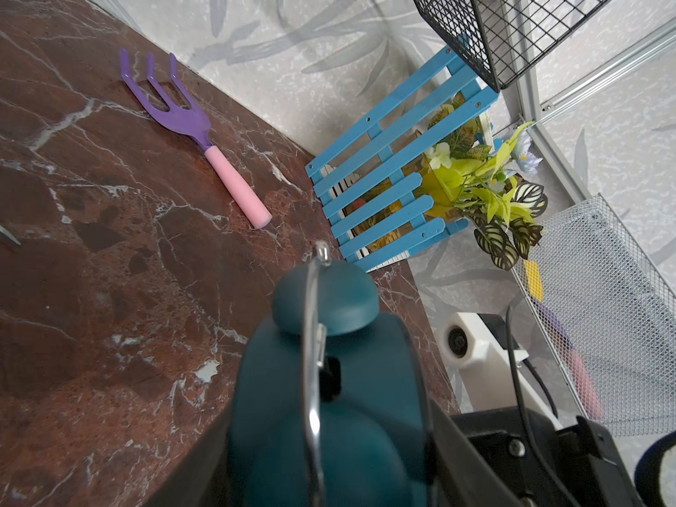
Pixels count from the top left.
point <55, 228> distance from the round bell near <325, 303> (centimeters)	22.7
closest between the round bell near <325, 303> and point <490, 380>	round bell near <325, 303>
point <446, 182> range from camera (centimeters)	43.0
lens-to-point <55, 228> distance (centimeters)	19.4
